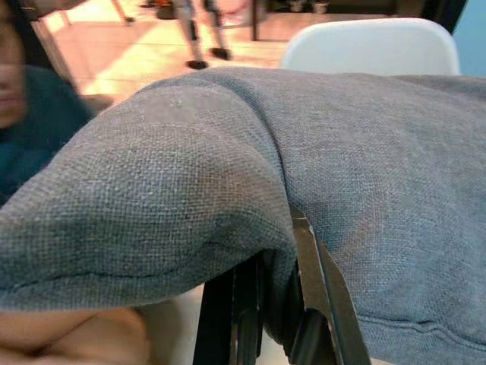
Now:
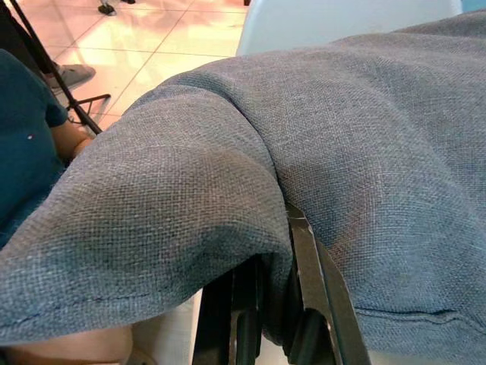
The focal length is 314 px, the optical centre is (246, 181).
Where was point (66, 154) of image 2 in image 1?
hidden
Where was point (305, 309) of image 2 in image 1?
on the gripper
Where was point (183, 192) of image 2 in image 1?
moved
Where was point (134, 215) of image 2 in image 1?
moved
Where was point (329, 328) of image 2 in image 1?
on the gripper
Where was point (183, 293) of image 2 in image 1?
on the gripper
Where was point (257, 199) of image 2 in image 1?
moved
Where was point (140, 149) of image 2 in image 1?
moved
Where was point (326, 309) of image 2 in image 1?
on the gripper
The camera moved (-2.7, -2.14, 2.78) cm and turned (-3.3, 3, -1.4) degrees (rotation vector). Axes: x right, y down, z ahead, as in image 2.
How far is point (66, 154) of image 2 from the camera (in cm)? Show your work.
Same point in image 1: hidden, so can't triangulate
Estimated depth ≈ 67.5 cm
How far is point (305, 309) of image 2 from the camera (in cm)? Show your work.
Same point in image 1: it moves with the camera, so can't triangulate
Estimated depth ≈ 6.3 cm
